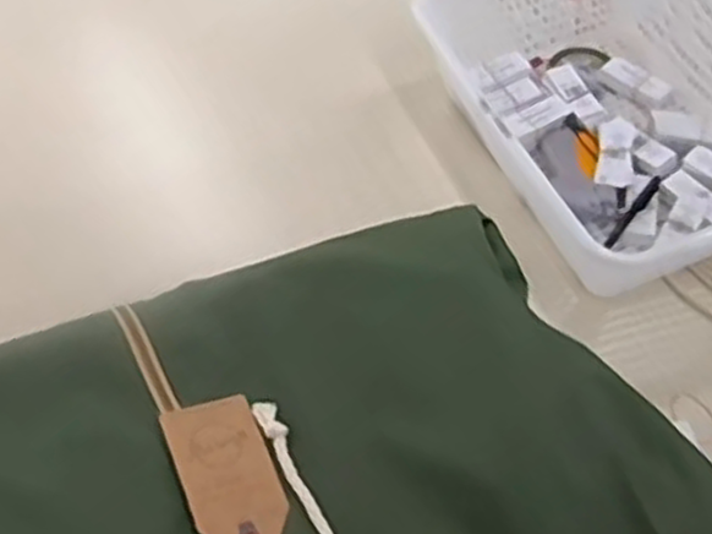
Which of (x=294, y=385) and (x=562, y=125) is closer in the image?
(x=294, y=385)

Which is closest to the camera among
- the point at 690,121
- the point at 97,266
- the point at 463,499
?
the point at 463,499

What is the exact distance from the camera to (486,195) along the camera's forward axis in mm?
1000

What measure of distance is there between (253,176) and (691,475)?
0.588 m

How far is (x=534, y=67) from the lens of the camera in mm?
1070

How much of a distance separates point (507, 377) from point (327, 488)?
0.434 ft

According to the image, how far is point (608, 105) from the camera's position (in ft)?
3.487

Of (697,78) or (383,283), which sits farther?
(697,78)

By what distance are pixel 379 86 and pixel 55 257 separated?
0.429 meters

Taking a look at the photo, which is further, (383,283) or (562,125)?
(562,125)

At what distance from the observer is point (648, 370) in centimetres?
87.9

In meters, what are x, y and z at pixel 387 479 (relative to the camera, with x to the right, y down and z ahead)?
(0.019, 0.132, 0.554)

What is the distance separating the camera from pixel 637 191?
3.184 ft

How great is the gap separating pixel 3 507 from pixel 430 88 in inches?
28.84

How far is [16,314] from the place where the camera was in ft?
2.854

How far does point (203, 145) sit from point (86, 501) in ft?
1.947

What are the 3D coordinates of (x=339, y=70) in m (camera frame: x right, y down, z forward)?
(-0.021, -0.243, 1.120)

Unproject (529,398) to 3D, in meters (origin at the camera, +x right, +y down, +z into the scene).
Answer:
(0.108, 0.082, 0.560)

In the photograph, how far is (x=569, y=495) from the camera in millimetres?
540

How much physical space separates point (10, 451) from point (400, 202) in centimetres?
55.6

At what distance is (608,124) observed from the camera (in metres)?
1.017

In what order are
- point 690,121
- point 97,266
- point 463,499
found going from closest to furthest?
point 463,499 < point 97,266 < point 690,121

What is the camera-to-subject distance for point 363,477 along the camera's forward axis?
55.6 centimetres
